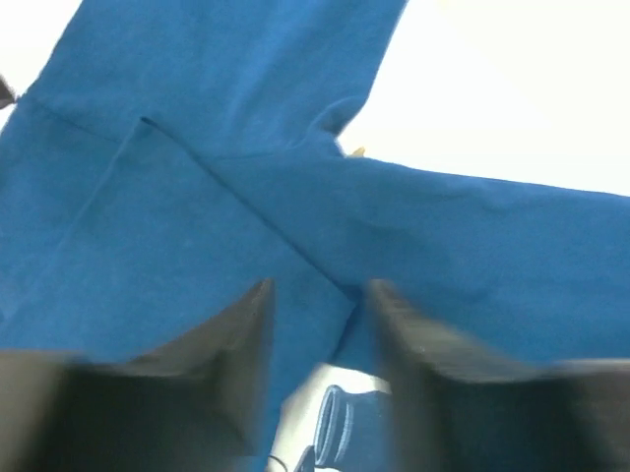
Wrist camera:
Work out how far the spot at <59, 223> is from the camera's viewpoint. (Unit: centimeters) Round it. 24 centimeters
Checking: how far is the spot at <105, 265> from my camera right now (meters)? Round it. 0.23 meters
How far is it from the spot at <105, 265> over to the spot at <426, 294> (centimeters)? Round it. 19 centimeters
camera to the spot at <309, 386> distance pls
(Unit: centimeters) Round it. 21 centimeters
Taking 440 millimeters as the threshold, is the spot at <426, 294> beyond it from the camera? no
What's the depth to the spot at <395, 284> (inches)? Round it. 8 inches
